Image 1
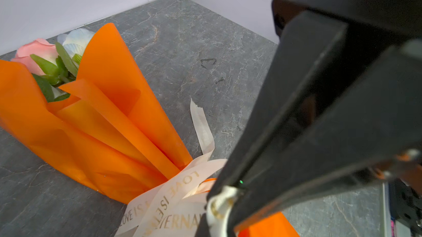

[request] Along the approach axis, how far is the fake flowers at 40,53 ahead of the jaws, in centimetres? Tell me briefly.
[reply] About 20.2 cm.
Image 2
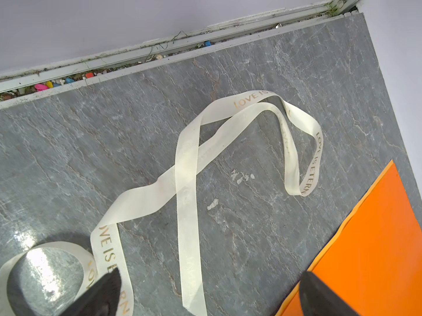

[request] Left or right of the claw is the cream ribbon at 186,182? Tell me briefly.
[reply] From what I can see, left.
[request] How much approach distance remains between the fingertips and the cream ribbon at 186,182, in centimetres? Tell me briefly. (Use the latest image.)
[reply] Roughly 14.0 cm ahead of the tips.
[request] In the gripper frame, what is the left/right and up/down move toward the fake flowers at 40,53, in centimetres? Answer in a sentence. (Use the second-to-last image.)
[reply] Translate 24.0 cm to the left and 6.2 cm up.
